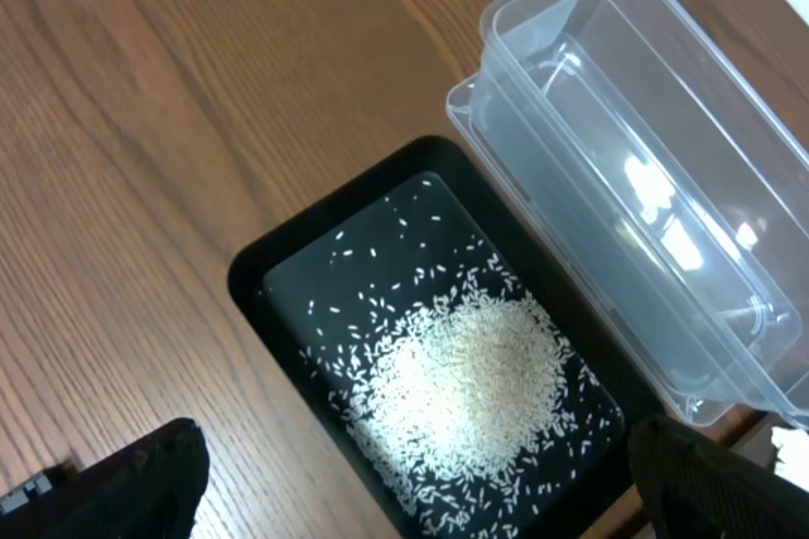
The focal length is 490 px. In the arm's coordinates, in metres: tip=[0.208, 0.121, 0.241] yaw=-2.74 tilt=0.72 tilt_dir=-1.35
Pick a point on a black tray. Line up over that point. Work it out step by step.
Black tray: at (430, 157)
Going straight down, the gripper lands at: (354, 408)
Offset right in the picture ≈ 0.048 m
Offset up in the picture ≈ 0.185 m
Picture right, in the arm's axes = (cos(yaw), sin(yaw)) = (cos(-2.74), sin(-2.74)) = (-0.920, -0.391)
Picture up, in the arm's axes = (-sin(yaw), cos(yaw)) = (0.391, -0.920)
Move = offset right × picture right + offset up × picture up = 0.048 × (-0.920, -0.391) + 0.185 × (0.391, -0.920) = (0.028, -0.189) m
Goal = tip + move = (0.208, 0.121) + (0.028, -0.189) = (0.236, -0.068) m
Length of the move = √(0.028² + (-0.189)²) = 0.191 m
Lined up before moving (within 0.02 m)? 0.191 ≥ 0.02, so no
